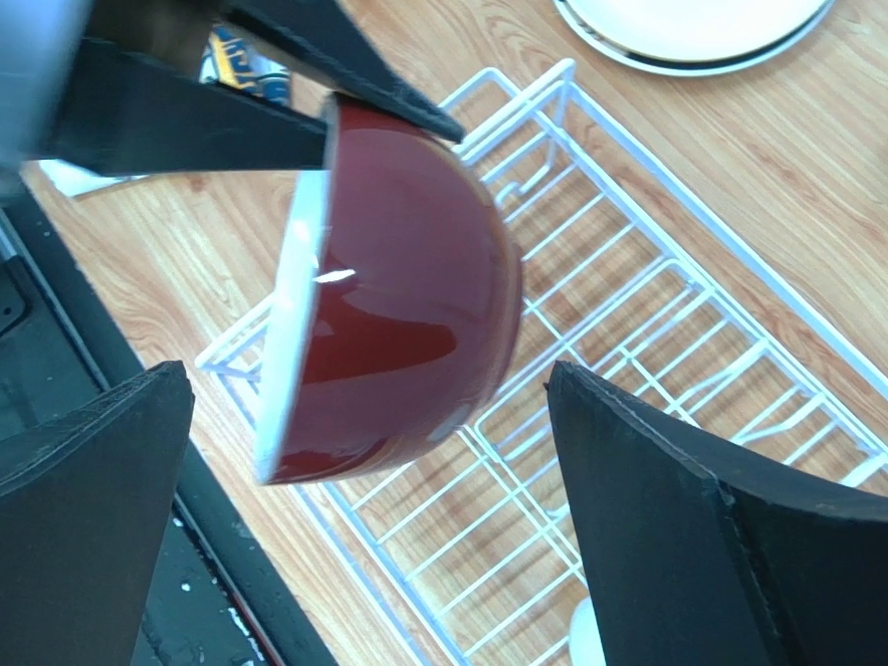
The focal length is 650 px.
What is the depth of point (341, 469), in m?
0.17
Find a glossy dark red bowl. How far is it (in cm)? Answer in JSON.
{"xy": [394, 322], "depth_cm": 15.0}
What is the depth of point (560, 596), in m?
0.41
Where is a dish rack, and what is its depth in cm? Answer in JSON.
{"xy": [465, 557], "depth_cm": 42.5}
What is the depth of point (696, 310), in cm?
43.0
